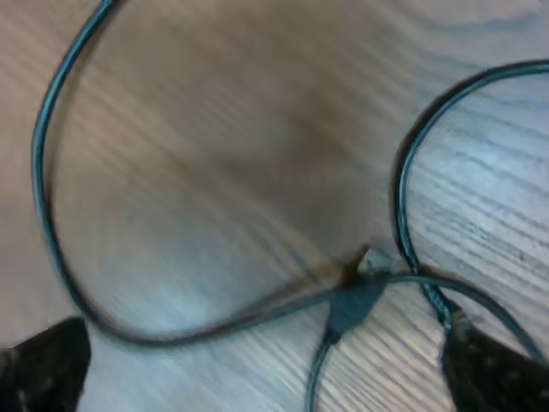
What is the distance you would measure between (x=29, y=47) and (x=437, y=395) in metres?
0.251

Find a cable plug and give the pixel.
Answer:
(360, 291)

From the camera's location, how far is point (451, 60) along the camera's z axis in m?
0.147

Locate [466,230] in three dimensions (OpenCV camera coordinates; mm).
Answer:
(81, 10, 158)

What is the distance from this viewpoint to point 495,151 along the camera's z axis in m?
0.151

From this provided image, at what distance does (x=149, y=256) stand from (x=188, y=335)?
45 mm

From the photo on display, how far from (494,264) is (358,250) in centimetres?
5.7

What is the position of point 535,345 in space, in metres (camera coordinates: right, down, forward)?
(0.115, 0.061, 0.163)

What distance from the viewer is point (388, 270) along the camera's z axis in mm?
165

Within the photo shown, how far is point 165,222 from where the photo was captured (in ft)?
0.581

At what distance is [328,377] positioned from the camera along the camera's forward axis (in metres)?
0.180

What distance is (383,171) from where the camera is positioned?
15.8 cm

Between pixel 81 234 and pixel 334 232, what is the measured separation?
0.125 m

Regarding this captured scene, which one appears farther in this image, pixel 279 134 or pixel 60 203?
pixel 60 203

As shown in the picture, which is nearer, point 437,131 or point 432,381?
point 437,131

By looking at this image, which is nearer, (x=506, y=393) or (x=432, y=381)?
(x=506, y=393)

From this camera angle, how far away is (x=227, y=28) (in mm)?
157

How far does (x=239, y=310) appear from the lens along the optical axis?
18.0cm
